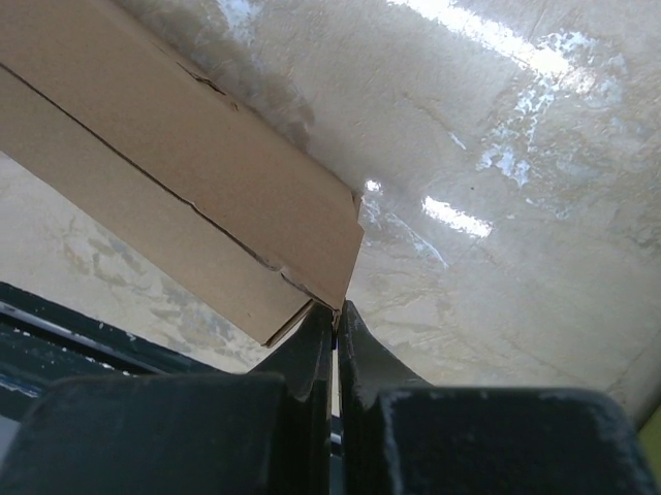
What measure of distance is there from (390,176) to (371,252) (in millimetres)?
49

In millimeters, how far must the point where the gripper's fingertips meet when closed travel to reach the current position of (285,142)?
109

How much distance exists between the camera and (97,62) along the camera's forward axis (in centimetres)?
15.0

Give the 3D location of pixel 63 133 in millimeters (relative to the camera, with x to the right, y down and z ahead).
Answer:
(-99, -43, 144)

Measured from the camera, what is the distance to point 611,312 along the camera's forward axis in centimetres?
25.1

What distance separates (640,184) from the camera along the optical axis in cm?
21.4

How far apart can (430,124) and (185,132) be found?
12.4 centimetres

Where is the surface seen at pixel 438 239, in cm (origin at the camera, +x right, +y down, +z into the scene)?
(6.0, -0.8, 24.3)

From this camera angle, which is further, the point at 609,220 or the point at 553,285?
the point at 553,285

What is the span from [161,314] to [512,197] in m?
0.250

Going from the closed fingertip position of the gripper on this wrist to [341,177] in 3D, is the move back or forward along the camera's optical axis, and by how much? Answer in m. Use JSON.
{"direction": "forward", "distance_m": 0.084}

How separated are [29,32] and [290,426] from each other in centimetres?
17.6

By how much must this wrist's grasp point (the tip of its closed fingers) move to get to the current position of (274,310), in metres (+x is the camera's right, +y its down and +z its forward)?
(-0.024, 0.005, 0.011)

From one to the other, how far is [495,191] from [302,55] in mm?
126

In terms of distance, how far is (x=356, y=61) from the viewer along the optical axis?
204 millimetres

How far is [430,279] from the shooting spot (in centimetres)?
25.7

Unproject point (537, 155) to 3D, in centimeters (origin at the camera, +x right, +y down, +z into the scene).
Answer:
(10.5, -5.2, 21.4)

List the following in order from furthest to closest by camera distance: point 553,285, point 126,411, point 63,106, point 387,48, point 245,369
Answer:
point 245,369
point 553,285
point 387,48
point 63,106
point 126,411

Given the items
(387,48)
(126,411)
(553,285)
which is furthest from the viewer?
(553,285)

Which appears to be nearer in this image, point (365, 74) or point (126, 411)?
point (126, 411)

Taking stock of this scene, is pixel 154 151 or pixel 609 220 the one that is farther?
pixel 609 220

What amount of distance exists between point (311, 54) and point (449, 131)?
8.2 cm

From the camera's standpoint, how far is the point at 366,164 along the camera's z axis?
22.8cm

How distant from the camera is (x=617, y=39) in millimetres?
186

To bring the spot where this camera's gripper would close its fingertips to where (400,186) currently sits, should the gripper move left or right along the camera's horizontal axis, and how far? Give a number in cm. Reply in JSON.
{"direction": "right", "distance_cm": 3.6}

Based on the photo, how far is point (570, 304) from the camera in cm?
25.2

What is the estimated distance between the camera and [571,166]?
0.214m
